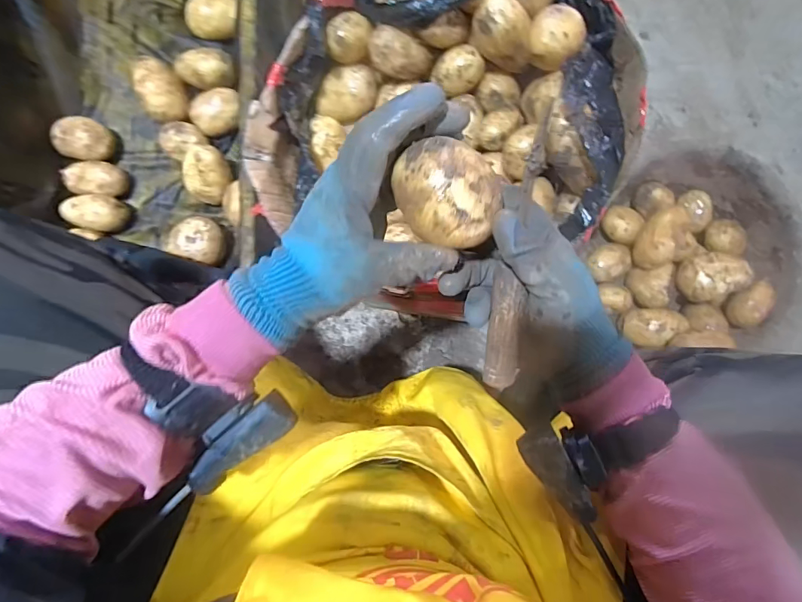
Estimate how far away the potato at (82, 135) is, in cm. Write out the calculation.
Opposite edges: (49, 138), (116, 138)
True span ≈ 10.7 cm
Span in pixels = 116 − 49 = 67 px
Focal length ≈ 450 px
Depth = focal length × true span ÷ span in pixels = 450 × 10.7 ÷ 67 = 71.9 cm
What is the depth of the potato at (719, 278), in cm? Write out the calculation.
Opposite edges: (675, 277), (754, 277)
True span ≈ 12.9 cm
Span in pixels = 754 − 675 = 79 px
Depth = focal length × true span ÷ span in pixels = 450 × 12.9 ÷ 79 = 73.5 cm
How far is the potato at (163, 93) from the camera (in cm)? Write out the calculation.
Opposite edges: (141, 56), (176, 121)
True span ≈ 11.5 cm
Span in pixels = √((176 − 141)² + (121 − 56)²) = 74 px
Depth = focal length × true span ÷ span in pixels = 450 × 11.5 ÷ 74 = 69.9 cm
